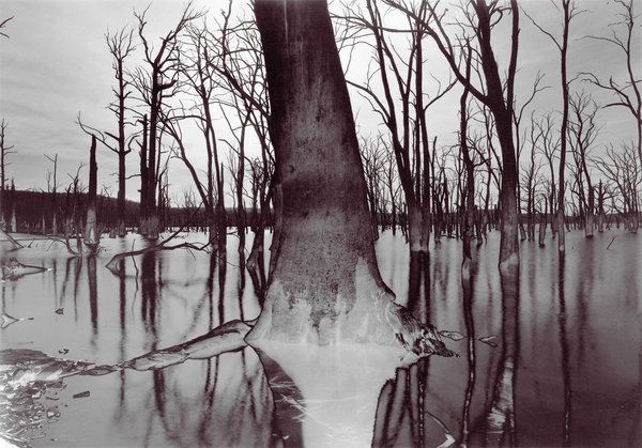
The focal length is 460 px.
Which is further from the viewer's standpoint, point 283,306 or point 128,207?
point 128,207

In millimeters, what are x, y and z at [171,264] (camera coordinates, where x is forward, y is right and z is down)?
(13781, -4433, 1207)

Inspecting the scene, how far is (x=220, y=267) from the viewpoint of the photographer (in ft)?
42.6

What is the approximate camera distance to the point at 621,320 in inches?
236

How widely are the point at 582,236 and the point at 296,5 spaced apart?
104ft

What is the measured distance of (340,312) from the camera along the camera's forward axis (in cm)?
325

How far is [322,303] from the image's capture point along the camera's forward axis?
327 centimetres

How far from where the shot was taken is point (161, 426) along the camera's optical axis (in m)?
2.85

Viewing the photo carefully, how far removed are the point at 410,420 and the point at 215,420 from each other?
4.03 feet

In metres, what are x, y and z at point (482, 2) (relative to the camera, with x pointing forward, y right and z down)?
(11.02, 3.82, -5.26)

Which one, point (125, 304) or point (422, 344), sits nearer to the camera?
point (422, 344)

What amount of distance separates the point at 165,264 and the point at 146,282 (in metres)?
4.25

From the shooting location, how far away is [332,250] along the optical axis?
10.9 ft

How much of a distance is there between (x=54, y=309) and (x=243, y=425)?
4800 mm

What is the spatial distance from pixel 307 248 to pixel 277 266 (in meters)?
0.29

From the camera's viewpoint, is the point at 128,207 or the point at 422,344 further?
the point at 128,207

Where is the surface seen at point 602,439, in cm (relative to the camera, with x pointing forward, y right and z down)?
(264, 160, 123)

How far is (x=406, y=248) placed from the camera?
70.1ft

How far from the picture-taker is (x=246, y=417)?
3025mm

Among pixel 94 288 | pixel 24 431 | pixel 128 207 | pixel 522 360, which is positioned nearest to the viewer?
pixel 24 431

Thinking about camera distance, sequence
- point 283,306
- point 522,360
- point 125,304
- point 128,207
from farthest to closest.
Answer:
point 128,207
point 125,304
point 522,360
point 283,306

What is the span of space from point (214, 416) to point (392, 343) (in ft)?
4.16

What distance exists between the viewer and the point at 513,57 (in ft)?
38.8
